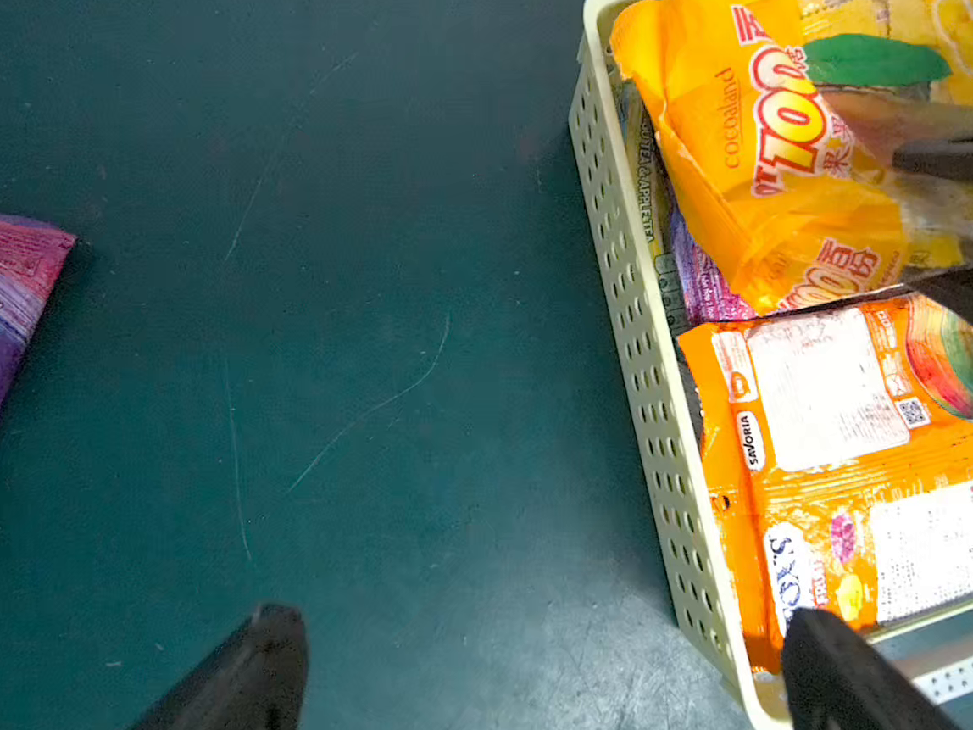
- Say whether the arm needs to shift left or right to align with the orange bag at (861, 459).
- Right, no doubt.
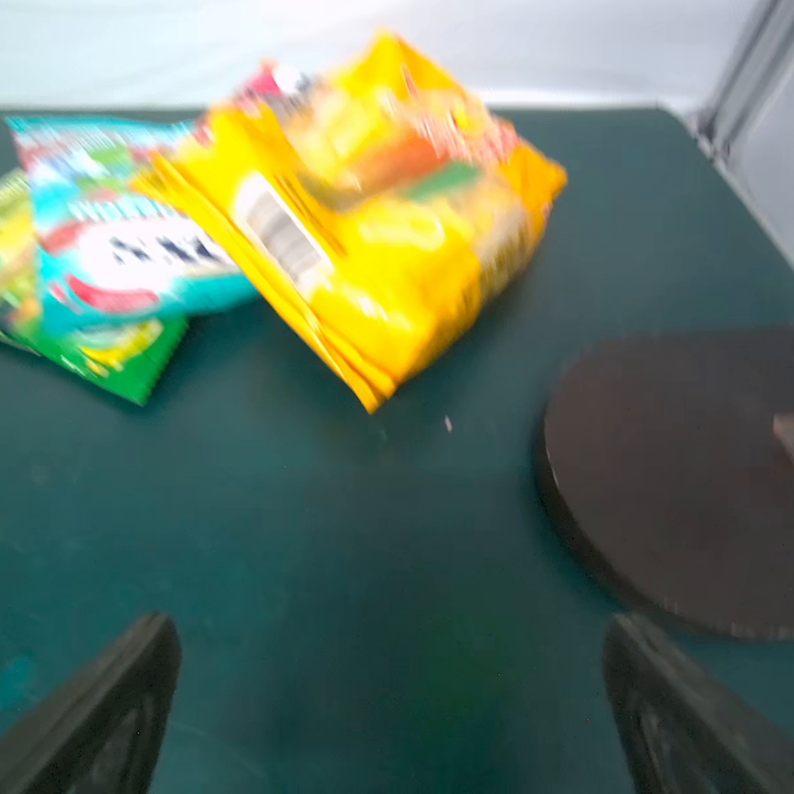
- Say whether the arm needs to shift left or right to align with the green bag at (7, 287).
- Left, no doubt.
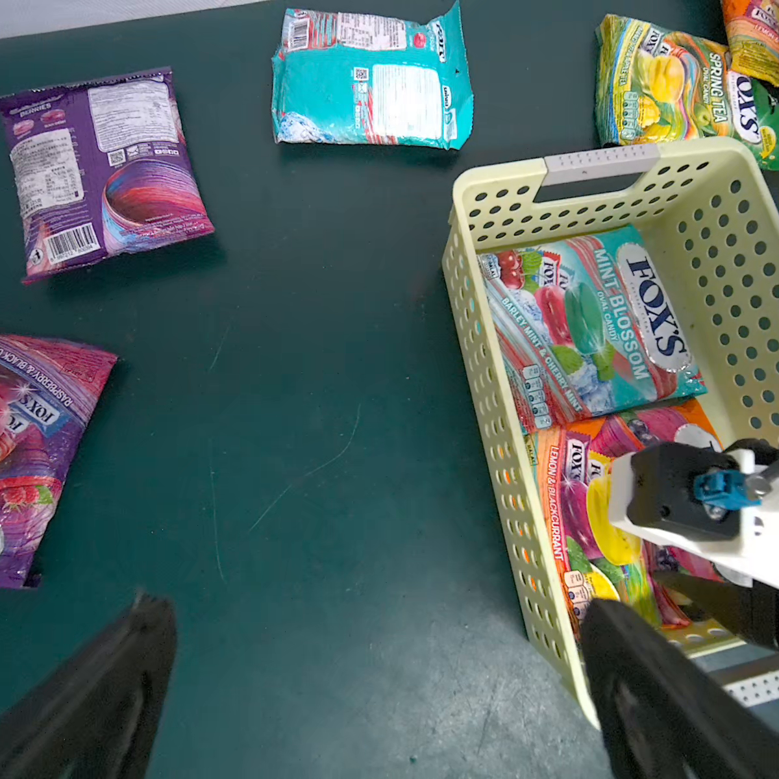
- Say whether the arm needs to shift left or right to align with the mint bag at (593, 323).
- Right, no doubt.
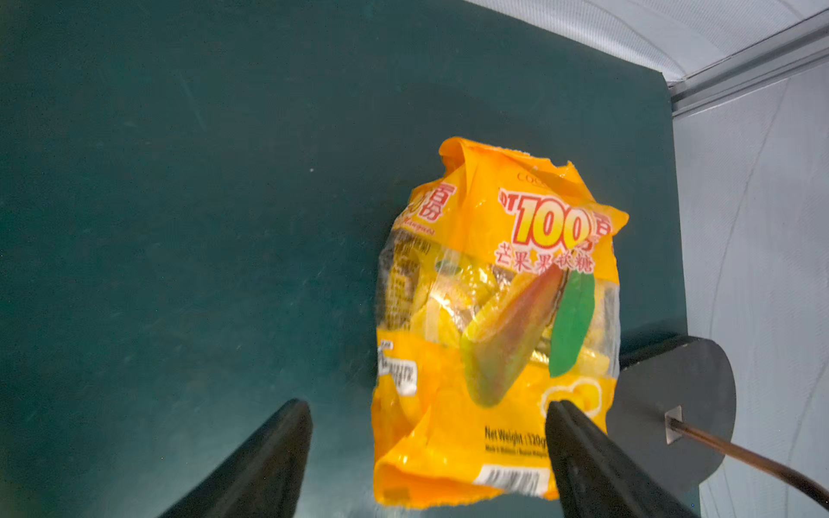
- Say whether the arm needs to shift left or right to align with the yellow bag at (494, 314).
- Right, no doubt.
